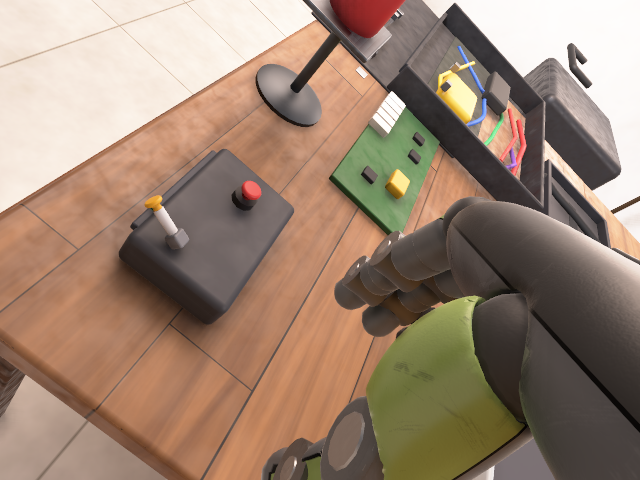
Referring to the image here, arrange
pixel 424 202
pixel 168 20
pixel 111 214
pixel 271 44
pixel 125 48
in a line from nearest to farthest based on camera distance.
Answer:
pixel 111 214
pixel 424 202
pixel 125 48
pixel 168 20
pixel 271 44

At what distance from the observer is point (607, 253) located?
8.6cm

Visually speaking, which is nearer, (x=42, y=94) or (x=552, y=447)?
(x=552, y=447)

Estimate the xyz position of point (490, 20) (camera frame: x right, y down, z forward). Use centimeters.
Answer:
(132.5, -170.6, 353.6)

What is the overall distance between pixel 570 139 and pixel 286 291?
8.137ft

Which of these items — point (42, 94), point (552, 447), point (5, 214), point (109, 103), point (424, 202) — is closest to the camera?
point (552, 447)

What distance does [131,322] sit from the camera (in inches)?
19.96

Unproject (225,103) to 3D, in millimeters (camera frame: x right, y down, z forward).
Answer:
(-162, -233, 778)

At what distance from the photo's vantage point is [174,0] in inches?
81.44

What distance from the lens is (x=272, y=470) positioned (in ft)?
0.451

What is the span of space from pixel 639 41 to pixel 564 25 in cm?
52.0

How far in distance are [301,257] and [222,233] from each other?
17.1 cm

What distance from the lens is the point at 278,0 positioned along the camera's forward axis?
8.694ft

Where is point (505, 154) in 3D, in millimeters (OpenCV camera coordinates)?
(560, -258, 1373)

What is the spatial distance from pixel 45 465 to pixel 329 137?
0.945 meters

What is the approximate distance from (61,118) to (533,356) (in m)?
1.657

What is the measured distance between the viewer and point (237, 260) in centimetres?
56.5

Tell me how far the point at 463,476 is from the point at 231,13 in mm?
2549

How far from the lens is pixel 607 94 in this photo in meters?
3.536

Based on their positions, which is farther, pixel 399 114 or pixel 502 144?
pixel 502 144

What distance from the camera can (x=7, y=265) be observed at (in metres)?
0.461

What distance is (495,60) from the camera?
1734 millimetres

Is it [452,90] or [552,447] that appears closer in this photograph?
[552,447]
